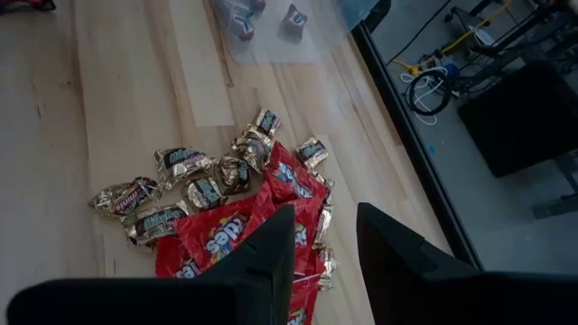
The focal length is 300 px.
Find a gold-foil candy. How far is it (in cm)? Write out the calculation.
Position in the image: (203, 197)
Opposite edges: (188, 204), (217, 184)
Apparent size = sqrt((217 - 188)**2 + (204 - 184)**2) = 35 px
Real size ~ 2.9 cm
Distance = focal length * real size / apparent size = 300 * 2.9 / 35 = 24.9 cm
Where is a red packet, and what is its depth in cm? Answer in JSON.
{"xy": [213, 230], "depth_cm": 22.7}
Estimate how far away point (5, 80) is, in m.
0.239
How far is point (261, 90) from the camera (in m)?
0.357
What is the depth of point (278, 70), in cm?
38.4
